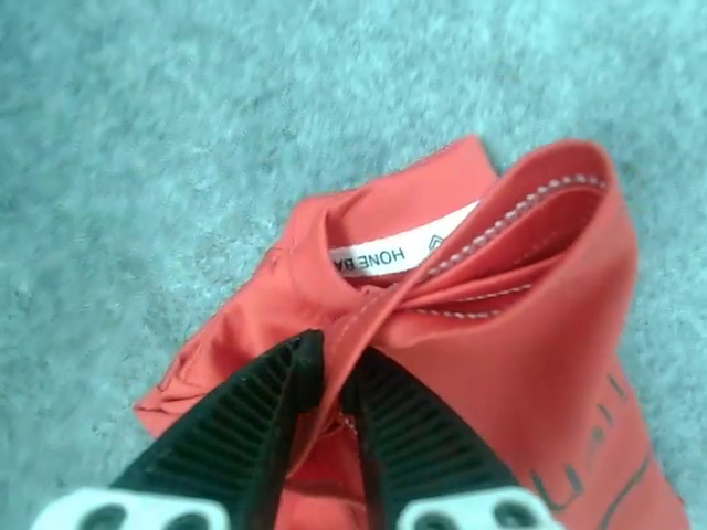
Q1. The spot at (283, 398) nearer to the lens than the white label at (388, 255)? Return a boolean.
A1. true

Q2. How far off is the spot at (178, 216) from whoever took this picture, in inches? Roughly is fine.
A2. About 6 in.

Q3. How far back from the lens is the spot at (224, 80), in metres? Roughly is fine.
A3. Roughly 0.14 m.

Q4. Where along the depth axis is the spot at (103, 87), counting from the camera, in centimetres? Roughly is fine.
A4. That's 13 cm.

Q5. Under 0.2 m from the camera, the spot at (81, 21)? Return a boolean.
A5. true

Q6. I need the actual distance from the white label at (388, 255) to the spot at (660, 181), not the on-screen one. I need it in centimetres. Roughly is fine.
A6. Roughly 9 cm.

